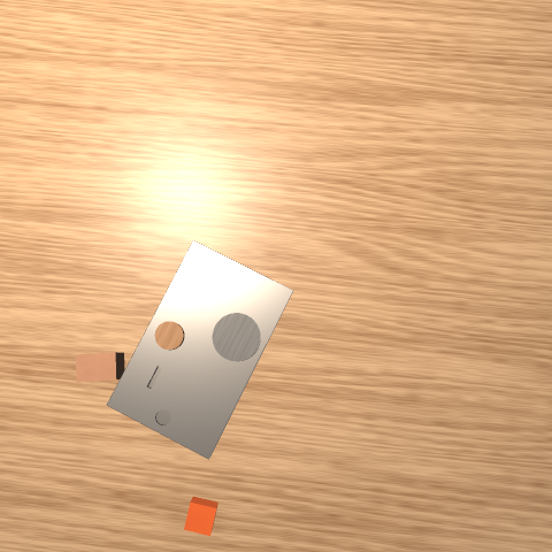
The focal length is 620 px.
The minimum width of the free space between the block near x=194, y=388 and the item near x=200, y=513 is 2.0 inches.
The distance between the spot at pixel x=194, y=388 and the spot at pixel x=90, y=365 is 4.4 inches.
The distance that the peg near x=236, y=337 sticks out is 1.3 inches.
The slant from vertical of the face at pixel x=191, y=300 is 90 degrees.
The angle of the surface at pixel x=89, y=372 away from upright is 90 degrees.
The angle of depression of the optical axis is 82 degrees.
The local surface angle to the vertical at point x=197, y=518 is 90 degrees.
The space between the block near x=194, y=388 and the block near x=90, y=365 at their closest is 0.4 inches.
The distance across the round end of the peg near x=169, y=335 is 1.0 inches.
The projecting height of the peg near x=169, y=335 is 0.4 inches.
